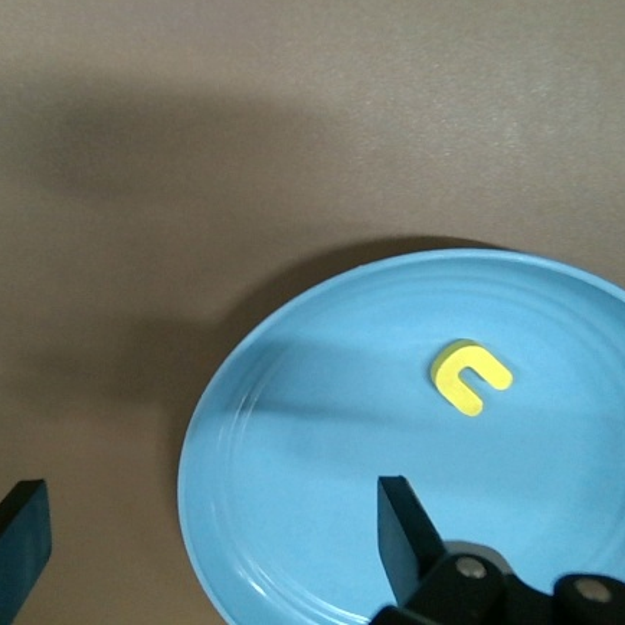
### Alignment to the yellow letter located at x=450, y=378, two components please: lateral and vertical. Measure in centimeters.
Move 8.4 centimetres right and 2.0 centimetres up to align with the yellow letter located at x=450, y=378.

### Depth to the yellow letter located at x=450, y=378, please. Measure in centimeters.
Its depth is about 20.3 centimetres.

